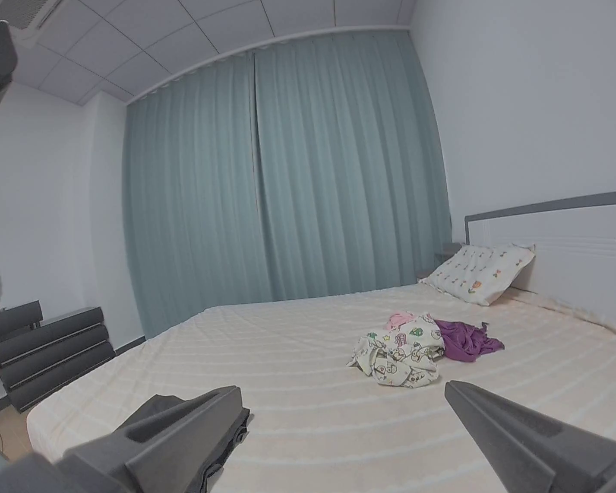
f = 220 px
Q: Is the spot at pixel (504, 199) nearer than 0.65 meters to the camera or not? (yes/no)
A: No
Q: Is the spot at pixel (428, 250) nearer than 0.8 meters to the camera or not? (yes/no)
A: No
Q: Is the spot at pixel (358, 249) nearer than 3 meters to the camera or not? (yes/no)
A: Yes
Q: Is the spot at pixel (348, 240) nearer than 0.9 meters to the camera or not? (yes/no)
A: No
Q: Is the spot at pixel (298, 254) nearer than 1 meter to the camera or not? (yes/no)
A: No
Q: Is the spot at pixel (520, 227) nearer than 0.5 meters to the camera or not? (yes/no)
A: No
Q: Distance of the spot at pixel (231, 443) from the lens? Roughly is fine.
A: 0.3 meters
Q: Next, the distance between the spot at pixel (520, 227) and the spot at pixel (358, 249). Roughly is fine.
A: 1.2 meters
